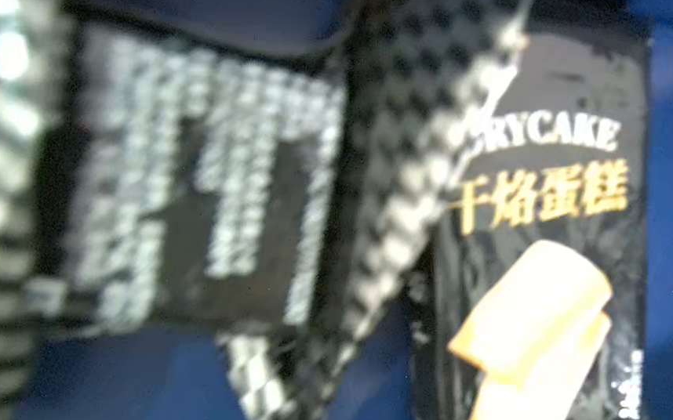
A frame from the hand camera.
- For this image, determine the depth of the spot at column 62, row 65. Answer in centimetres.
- Roughly 6 centimetres.
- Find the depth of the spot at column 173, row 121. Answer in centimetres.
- 6 centimetres from the camera.
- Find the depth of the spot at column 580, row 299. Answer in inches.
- About 3 inches.
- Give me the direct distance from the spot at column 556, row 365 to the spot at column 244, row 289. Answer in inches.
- Approximately 2 inches.
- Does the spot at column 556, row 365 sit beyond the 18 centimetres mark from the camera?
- no
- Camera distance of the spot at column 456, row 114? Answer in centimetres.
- It's about 6 centimetres away.
